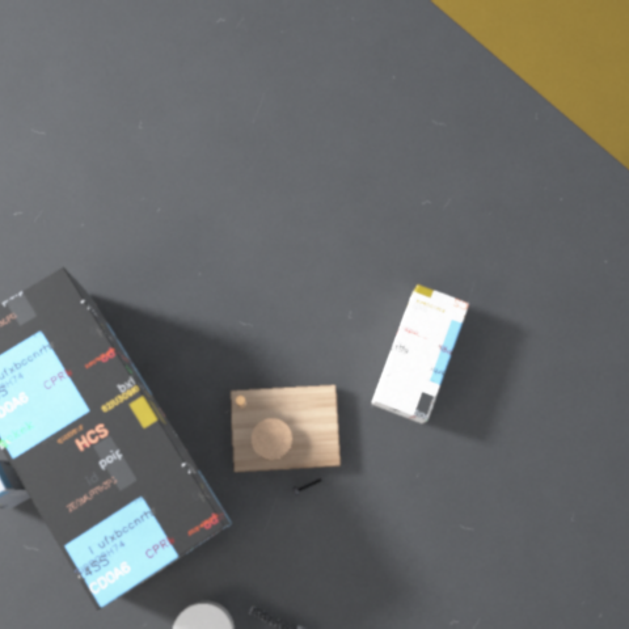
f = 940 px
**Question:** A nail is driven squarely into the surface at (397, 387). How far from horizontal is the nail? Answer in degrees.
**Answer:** 90

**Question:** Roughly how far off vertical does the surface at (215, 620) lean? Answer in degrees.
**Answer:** 90

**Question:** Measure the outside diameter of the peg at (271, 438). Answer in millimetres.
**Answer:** 33

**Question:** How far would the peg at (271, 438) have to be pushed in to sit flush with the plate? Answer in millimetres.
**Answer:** 10

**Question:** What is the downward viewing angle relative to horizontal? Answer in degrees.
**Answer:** 79

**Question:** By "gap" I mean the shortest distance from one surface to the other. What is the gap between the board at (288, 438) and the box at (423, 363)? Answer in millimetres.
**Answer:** 30

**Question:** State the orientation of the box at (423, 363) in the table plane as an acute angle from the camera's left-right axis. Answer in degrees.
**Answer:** 69

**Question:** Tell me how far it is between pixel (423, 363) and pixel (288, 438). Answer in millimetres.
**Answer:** 126

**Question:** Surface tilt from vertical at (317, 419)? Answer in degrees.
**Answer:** 90

